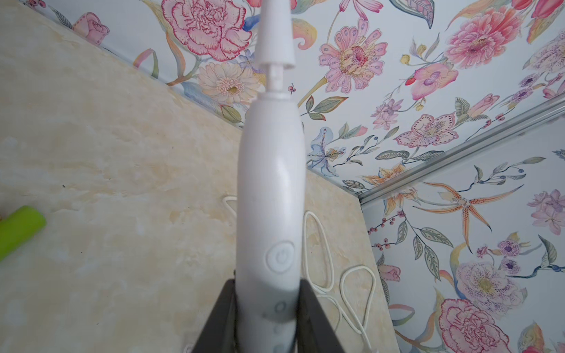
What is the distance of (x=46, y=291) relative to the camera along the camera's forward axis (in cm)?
24.4

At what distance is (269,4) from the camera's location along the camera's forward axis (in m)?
0.071

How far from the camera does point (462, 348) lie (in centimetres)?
62.8

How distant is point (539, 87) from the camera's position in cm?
59.8

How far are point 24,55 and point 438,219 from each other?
100.8cm

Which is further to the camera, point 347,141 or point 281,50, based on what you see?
point 347,141

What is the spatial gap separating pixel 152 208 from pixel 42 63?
26.8 cm

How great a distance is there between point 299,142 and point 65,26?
1.889 feet

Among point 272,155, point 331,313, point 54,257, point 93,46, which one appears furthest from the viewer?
point 331,313

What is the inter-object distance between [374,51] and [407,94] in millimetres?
160

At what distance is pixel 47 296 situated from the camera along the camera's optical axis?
0.797 ft

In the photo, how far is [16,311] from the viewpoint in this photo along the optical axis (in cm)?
22.4

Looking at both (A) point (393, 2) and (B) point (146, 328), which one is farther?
(A) point (393, 2)

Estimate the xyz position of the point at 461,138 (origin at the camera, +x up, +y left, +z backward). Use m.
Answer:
(0.108, -0.534, -0.730)

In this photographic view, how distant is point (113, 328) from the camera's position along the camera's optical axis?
272 mm

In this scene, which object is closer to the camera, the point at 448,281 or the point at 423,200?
the point at 448,281

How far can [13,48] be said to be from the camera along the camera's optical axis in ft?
1.010

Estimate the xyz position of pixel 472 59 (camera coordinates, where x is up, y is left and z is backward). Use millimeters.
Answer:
(241, -414, -525)

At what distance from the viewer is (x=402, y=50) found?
49.3 cm

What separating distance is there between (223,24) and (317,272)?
0.529 m

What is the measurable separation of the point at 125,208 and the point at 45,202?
0.282ft

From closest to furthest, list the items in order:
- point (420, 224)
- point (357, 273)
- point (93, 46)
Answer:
1. point (93, 46)
2. point (357, 273)
3. point (420, 224)

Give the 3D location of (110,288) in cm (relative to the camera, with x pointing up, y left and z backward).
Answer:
(-12.8, 21.2, -28.3)
